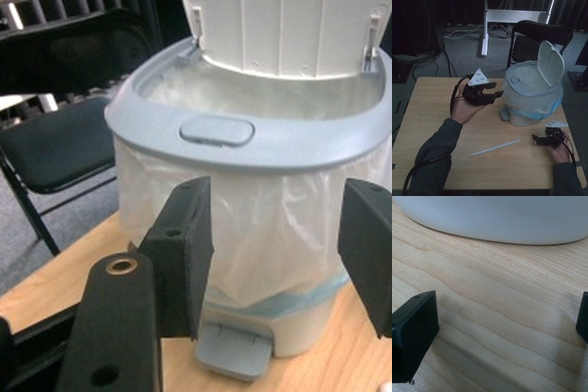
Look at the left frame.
Prompt: From the camera, how far is the spot at (159,114)?
a) 21.1 centimetres b) 12.2 centimetres
Response: a

Prompt: Which is the more faraway one, the bin near (258,130) or the grey foot pedal near (234,350)?
a) the grey foot pedal b) the bin
Response: a

Prompt: Tell me how far into the scene the spot at (389,130) sits, measured from the camera.
a) 61.8 centimetres b) 18.4 centimetres c) 33.8 centimetres d) 113.1 centimetres
Response: b

